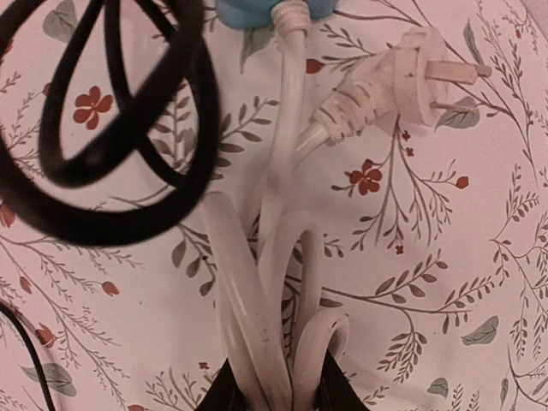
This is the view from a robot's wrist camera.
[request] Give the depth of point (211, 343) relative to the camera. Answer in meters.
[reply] Estimated at 0.103 m.
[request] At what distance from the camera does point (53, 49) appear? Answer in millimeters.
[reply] The camera is 85 mm from point (53, 49).
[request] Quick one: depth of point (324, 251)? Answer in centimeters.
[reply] Close to 10.6 cm.
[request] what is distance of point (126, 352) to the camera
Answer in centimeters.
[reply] It's 9.8 cm away.
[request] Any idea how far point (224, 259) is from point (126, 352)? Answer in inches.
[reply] I get 2.8 in.
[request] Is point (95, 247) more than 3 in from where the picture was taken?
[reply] yes
